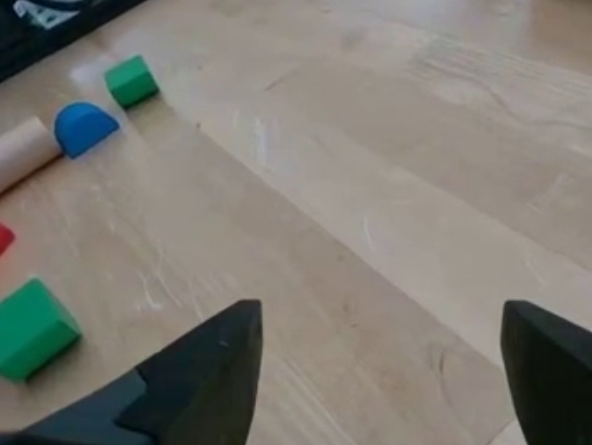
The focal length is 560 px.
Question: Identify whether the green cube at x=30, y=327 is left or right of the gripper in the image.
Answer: left

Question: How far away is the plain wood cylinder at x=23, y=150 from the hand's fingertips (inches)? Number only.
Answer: 12.9

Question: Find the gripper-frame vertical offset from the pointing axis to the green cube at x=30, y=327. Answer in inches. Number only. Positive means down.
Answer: 2.4

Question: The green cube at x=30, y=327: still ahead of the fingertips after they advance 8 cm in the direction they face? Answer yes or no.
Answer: yes

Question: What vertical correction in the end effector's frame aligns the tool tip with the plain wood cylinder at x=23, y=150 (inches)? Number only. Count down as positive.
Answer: 1.0

